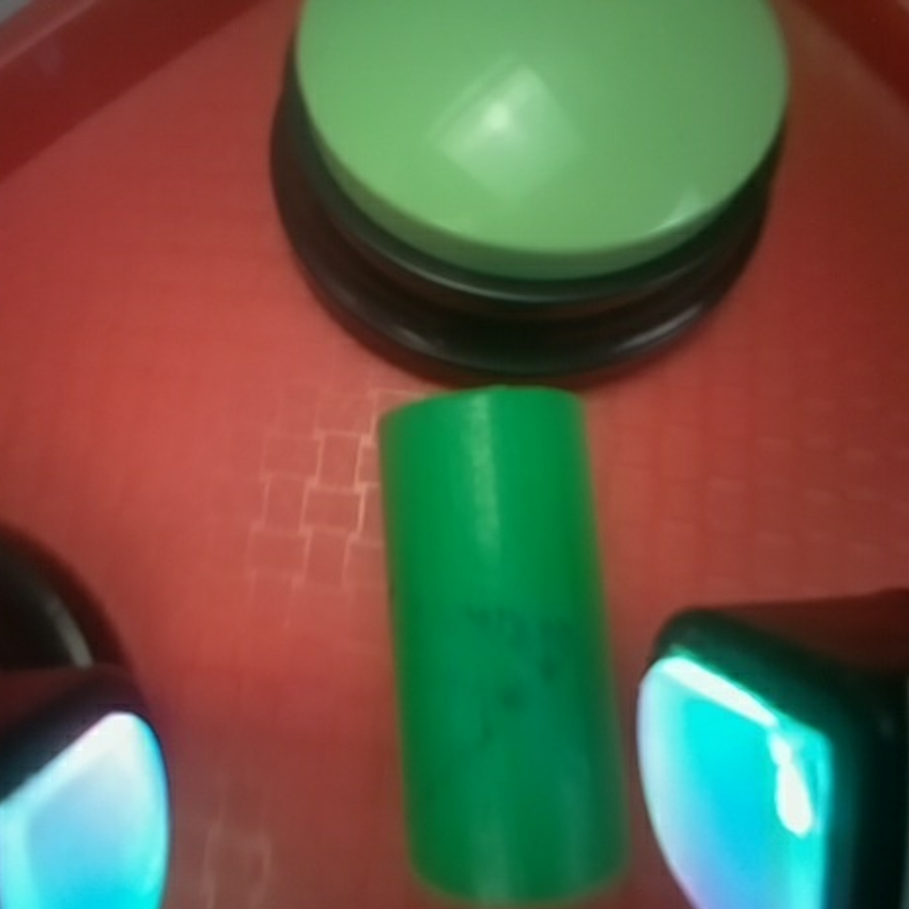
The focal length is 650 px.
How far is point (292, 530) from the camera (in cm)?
11.2
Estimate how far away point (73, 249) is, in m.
0.122
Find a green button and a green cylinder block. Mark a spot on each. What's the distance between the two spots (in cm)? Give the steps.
Green button: at (542, 120), depth ≈ 8.5 cm
Green cylinder block: at (505, 644), depth ≈ 7.8 cm
Offset across the image ≈ 6.9 cm
Depth offset = 8.5 - 7.8 = 0.7 cm
Total distance = sqrt(offset across the image^2 + depth offset^2) = sqrt(6.9^2 + 0.7^2) = 6.9 cm
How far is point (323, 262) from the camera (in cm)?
10.8
